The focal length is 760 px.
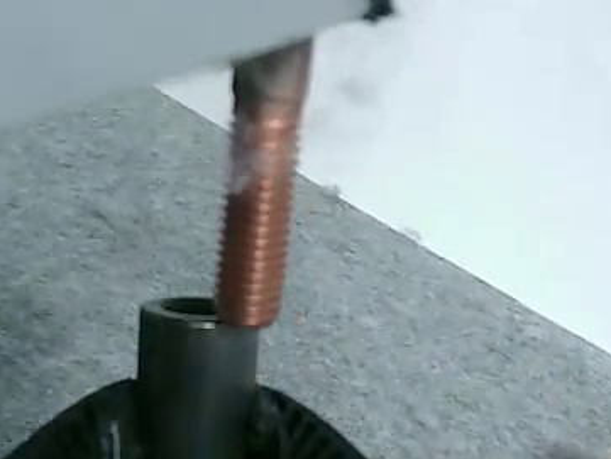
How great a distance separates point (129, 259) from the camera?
386mm

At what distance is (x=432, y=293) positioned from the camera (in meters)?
0.465

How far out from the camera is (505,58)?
46.1 cm

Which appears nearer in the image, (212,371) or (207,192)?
(212,371)

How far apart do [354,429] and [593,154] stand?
0.222m

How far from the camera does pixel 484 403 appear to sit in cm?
38.7

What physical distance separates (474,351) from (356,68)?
201 mm

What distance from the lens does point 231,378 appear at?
12.1cm

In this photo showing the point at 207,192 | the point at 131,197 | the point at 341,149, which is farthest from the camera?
the point at 341,149

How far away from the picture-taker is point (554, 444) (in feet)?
1.243

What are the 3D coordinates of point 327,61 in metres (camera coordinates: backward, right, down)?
(-0.519, 0.014, -0.112)

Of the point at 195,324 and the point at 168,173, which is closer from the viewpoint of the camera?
the point at 195,324

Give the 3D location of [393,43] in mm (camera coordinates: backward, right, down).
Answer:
(-492, 55, -117)

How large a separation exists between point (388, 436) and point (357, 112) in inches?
9.69

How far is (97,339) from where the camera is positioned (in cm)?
32.4

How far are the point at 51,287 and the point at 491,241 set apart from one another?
278 millimetres

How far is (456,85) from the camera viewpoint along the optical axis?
47.9 cm
